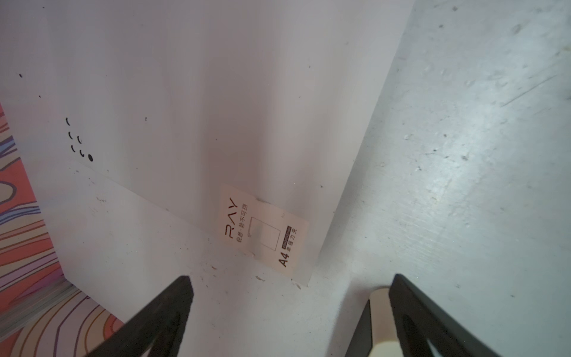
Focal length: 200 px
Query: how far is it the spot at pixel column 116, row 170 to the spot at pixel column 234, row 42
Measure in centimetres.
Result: Around 21.6 cm
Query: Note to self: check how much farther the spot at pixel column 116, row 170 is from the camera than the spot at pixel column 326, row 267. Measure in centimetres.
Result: Around 6.3 cm
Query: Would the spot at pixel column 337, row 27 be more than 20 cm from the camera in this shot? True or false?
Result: False
